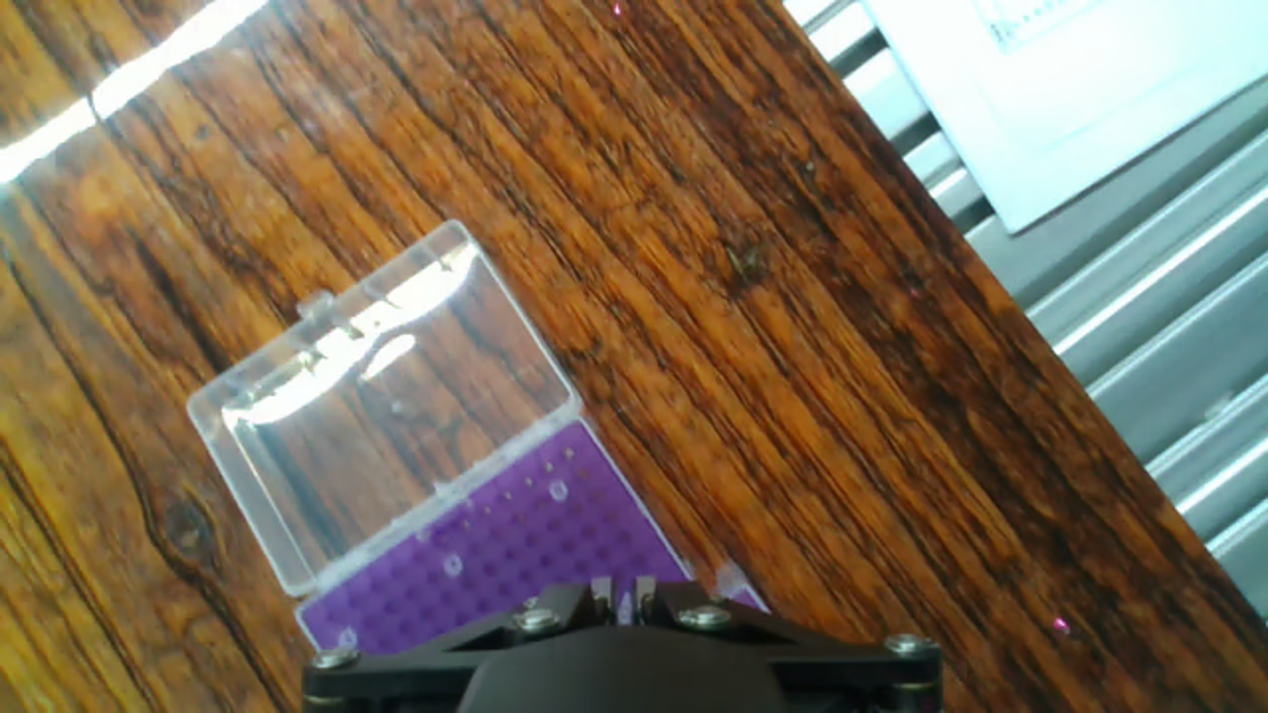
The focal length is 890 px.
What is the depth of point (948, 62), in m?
0.36
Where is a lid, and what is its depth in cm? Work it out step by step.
Pixel: (387, 428)
Edges: (235, 501), (519, 312)
Span in the image = sqrt((519 - 235)^2 + (501 - 312)^2) = 341 px
True span: about 12.7 cm
Depth = focal length * true span / span in the image = 890 * 12.7 / 341 = 33.1 cm
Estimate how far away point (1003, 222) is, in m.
0.36
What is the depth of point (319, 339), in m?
0.36
